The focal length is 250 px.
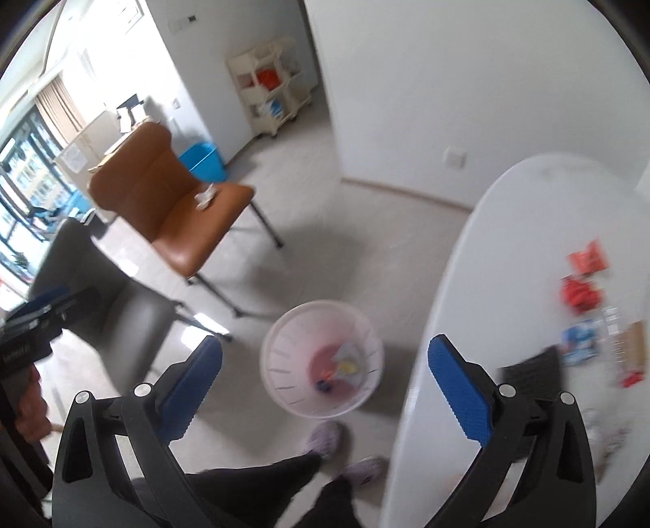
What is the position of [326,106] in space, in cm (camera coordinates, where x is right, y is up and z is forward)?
(1.1, 162.1, 215.9)

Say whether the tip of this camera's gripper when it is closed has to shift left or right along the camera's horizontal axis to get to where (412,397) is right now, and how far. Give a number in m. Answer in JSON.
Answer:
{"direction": "right", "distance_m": 0.093}

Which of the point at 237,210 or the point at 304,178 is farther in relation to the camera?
the point at 304,178

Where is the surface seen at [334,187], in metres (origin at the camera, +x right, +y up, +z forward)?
(0.057, 0.492, 1.492)

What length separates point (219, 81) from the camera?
140.0 centimetres

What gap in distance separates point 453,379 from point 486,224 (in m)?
0.32

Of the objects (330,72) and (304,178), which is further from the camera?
(304,178)

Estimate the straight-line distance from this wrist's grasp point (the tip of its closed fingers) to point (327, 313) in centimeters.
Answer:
45.2

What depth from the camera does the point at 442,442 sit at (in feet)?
0.64

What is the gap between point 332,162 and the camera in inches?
63.85

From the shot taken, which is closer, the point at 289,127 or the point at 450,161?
the point at 450,161

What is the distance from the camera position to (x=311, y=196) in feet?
4.86

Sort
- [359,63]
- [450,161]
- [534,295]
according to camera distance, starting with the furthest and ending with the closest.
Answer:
[450,161] > [359,63] > [534,295]

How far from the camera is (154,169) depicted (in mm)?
870

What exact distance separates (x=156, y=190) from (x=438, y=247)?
1.36 m

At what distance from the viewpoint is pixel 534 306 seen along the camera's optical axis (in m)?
0.24

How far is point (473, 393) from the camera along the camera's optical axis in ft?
0.22

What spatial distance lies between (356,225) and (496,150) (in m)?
0.82

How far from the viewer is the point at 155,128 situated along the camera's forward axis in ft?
2.61

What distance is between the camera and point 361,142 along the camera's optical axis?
1182mm

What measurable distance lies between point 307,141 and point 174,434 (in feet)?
6.77

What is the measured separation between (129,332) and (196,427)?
573 mm

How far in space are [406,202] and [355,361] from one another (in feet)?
3.27

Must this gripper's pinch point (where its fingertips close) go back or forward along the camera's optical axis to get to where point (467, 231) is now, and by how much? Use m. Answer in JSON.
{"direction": "forward", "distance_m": 0.188}

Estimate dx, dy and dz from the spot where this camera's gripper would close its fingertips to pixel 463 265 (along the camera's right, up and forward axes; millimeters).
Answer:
(180, 39, 164)

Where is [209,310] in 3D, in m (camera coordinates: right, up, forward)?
(-0.612, -0.229, 1.218)

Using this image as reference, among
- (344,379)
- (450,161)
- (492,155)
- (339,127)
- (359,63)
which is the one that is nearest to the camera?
(344,379)
